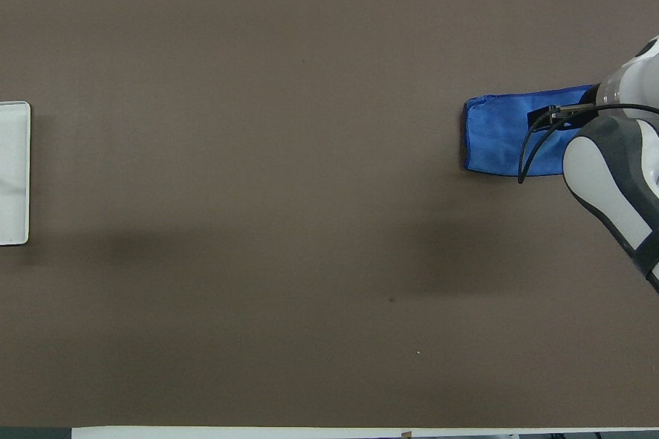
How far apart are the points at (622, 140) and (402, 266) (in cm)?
41.9
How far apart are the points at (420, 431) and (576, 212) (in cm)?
43.9
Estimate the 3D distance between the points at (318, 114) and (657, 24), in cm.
61.0
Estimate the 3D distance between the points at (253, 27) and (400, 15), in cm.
25.6
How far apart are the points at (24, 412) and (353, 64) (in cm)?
77.8
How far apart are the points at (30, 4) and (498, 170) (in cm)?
85.3
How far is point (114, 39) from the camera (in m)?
0.882
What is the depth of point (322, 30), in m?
0.883
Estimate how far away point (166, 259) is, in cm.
84.2
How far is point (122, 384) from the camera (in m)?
0.817
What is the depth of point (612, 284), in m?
0.839
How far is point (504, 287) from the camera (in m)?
0.838
